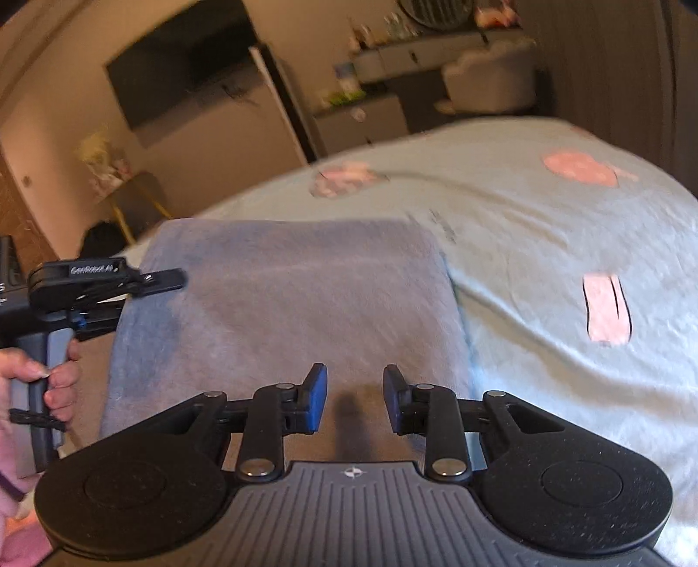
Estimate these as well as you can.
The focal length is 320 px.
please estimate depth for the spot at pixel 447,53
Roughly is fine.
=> 1.13 m
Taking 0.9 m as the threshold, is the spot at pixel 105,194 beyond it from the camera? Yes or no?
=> yes
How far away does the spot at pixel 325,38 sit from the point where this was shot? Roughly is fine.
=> 1.33 m
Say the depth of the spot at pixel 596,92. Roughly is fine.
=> 0.80 m
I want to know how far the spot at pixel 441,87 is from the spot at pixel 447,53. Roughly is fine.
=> 0.18 m
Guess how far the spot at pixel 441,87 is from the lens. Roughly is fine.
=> 1.26 m
